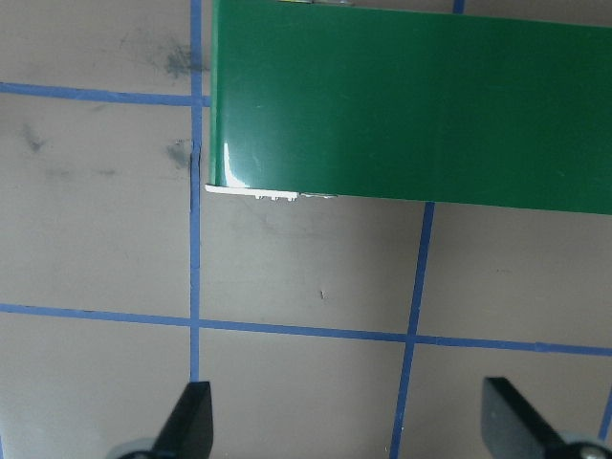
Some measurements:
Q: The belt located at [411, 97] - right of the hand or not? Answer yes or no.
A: Yes
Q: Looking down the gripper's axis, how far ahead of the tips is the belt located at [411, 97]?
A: 21.5 cm
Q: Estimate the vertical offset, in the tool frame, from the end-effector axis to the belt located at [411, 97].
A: Up: 14.5 cm
